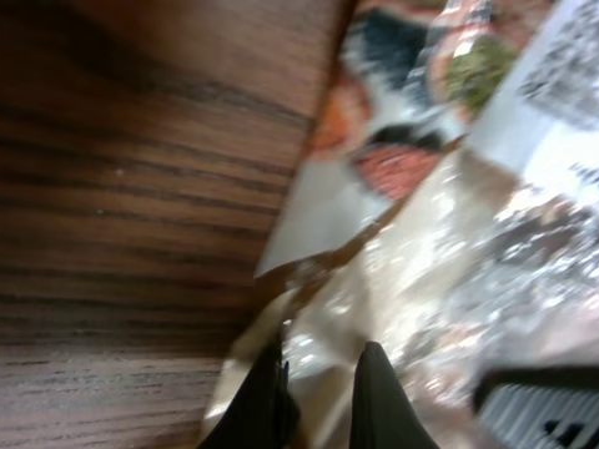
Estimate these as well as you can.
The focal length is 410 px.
**Estimate the distance between the camera and point (177, 288).
A. 10 mm
B. 39 mm
C. 76 mm
D. 20 mm**
C

**Compared with point (84, 273), is point (281, 317) closer to the camera?
A. No
B. Yes**
A

**Need depth of point (323, 268) from the camera.
A. 85 mm
B. 148 mm**
A

**Between point (302, 283) and point (190, 114), which is nearer the lens?
A. point (190, 114)
B. point (302, 283)**
A

**What's the camera's distance to point (59, 65)?
A. 30 mm
B. 51 mm**
B

